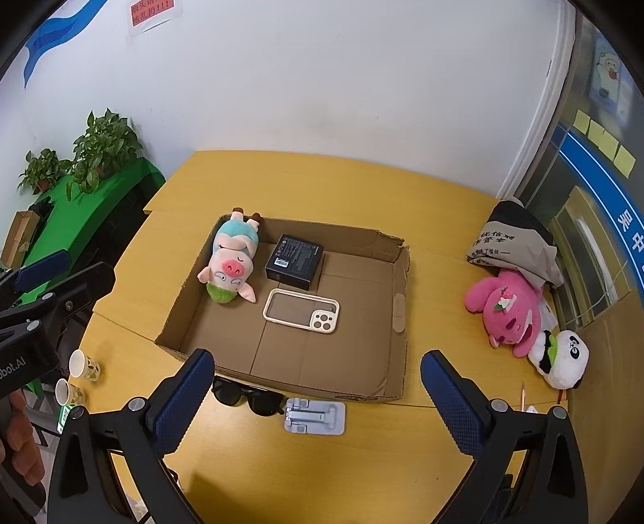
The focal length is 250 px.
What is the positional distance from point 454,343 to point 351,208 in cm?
45.8

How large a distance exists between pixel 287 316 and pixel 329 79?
72.0 cm

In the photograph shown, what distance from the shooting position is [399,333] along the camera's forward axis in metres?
0.437

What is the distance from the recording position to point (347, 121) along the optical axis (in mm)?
767

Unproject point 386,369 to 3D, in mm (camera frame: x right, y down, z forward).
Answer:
(126, 206, 441)

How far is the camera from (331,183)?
0.789 meters

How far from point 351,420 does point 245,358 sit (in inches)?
9.19

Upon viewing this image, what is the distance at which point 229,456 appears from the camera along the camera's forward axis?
33.3 centimetres

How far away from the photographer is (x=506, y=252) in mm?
510

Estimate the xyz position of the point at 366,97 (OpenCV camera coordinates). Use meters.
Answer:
(0.144, -0.534, 0.682)

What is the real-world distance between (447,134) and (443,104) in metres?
0.113

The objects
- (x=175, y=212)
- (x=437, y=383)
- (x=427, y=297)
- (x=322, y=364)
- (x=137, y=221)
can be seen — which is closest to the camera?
(x=437, y=383)

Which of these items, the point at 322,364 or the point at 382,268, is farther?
the point at 382,268

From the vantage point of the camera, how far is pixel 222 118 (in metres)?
0.820

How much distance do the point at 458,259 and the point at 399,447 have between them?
19.56 inches

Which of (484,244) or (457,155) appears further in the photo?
(457,155)

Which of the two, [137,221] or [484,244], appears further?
[137,221]

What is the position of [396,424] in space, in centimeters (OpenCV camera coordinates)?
(14.2, 30.0, 38.4)

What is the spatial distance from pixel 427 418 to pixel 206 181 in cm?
95.3

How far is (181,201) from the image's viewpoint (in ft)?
2.409

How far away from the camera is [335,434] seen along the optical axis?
36.4 centimetres

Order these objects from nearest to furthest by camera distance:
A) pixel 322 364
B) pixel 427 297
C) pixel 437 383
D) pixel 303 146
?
1. pixel 437 383
2. pixel 322 364
3. pixel 427 297
4. pixel 303 146

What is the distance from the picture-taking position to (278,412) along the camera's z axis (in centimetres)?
39.0
